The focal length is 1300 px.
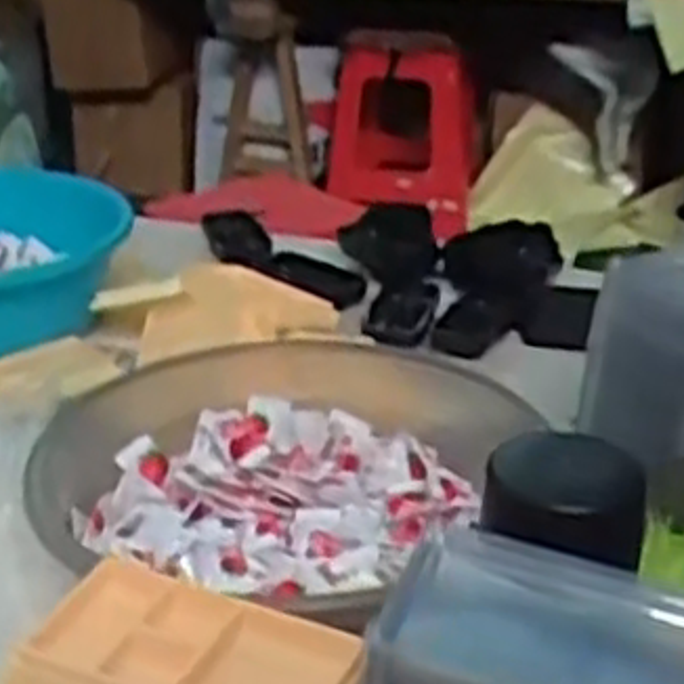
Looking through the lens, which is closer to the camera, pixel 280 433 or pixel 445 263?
pixel 280 433

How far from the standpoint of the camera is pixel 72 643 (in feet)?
1.706

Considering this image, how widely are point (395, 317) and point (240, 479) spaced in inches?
14.56

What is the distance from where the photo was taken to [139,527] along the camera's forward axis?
2.384ft

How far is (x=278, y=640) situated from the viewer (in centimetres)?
54.1

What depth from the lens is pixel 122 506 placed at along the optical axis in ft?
2.504

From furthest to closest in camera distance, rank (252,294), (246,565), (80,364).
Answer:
(252,294) → (80,364) → (246,565)

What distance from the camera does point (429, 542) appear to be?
0.549m

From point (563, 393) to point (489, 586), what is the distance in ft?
1.667

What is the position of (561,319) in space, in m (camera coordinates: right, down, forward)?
(0.211, -0.021, 1.274)

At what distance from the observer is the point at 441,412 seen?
0.886 metres

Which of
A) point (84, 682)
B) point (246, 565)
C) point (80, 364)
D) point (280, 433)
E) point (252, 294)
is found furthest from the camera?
point (252, 294)

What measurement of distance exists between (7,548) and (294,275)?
0.654 m

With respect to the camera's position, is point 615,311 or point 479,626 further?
point 615,311

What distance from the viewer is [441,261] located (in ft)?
4.054

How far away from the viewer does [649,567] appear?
0.715 metres

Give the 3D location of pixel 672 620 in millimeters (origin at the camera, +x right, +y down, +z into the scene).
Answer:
(131, 111, 521)

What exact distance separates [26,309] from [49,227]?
0.618 ft

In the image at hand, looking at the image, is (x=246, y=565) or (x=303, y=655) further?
(x=246, y=565)

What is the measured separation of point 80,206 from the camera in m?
1.226

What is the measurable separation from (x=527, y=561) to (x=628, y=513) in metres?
0.049

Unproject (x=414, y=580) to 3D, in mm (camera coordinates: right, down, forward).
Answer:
(31, 102, 555)

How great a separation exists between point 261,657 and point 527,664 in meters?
0.111
